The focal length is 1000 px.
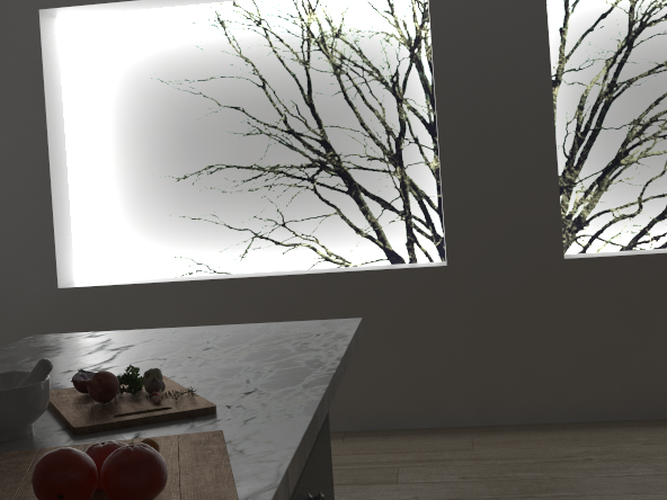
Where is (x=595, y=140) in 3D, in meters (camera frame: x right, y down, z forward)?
(1.21, -0.51, 4.61)

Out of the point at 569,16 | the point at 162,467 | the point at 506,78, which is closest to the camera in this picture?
the point at 162,467

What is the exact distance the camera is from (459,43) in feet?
13.9

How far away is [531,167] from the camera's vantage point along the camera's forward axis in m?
4.25

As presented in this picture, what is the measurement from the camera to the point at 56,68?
4.59 m

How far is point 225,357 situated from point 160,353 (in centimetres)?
19

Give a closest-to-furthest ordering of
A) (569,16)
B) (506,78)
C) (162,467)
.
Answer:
(162,467) → (506,78) → (569,16)

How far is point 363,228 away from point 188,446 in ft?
11.6

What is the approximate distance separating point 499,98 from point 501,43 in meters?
0.23

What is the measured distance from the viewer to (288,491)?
1228mm

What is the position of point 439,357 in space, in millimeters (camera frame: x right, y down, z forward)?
(456, 460, 4343)

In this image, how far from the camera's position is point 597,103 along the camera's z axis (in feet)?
15.1

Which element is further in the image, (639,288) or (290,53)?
(290,53)

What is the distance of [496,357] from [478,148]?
897 mm

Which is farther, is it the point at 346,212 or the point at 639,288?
the point at 346,212

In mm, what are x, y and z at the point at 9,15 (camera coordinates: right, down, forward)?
(-1464, -1060, 4422)

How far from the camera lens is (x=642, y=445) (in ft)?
12.7

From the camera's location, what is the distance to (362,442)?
13.7 feet

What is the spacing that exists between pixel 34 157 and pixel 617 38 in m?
2.71

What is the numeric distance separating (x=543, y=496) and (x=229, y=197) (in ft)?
7.05

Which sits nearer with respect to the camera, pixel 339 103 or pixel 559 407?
pixel 559 407

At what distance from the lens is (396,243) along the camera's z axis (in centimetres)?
473

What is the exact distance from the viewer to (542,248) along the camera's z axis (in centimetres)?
426
